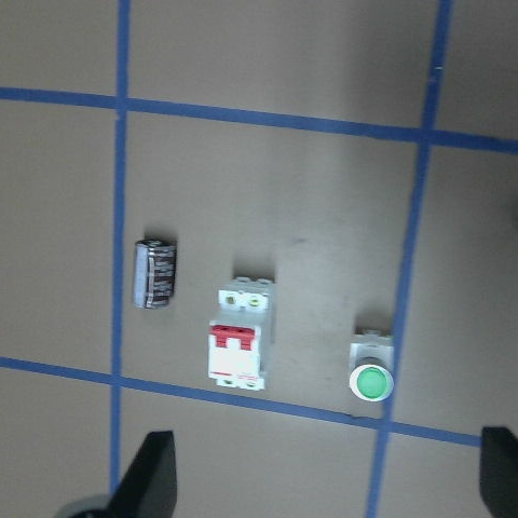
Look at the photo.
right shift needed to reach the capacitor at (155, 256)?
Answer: no
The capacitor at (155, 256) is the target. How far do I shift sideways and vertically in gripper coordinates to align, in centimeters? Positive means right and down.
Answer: -11.9, -3.4
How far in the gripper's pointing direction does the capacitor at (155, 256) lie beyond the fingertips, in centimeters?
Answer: 25.9
